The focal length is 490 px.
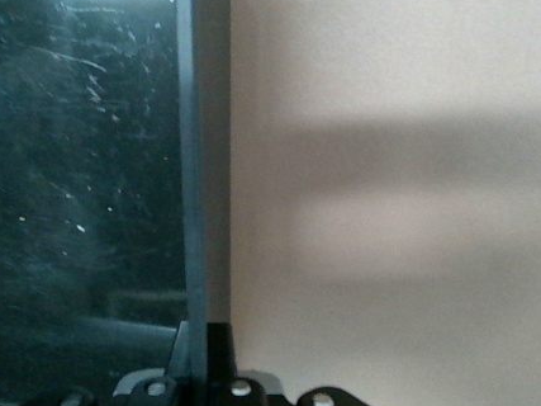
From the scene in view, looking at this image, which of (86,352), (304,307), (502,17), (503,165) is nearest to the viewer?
(502,17)

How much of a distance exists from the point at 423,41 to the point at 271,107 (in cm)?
6.6

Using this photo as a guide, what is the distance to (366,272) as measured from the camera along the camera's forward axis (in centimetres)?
22.3

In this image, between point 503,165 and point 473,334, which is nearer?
point 503,165

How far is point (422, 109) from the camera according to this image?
0.202 meters

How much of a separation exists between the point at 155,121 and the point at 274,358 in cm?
12.6

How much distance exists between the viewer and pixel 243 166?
0.216 metres

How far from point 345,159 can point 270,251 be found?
54 millimetres

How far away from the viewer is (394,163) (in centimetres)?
20.9

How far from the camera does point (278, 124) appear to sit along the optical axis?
209mm

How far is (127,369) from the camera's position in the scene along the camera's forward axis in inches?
10.06

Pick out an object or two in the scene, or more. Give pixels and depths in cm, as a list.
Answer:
- thin black wall (191, 122): 10.8 cm

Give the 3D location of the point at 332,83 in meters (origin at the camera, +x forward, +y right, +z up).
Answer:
(0.202, 0.026, 0.050)

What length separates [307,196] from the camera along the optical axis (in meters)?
0.216

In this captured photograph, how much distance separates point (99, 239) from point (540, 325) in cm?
20.5

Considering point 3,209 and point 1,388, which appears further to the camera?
point 1,388

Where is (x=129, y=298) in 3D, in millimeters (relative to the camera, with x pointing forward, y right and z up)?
(245, -71, -48)

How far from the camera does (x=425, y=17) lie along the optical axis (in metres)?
0.192
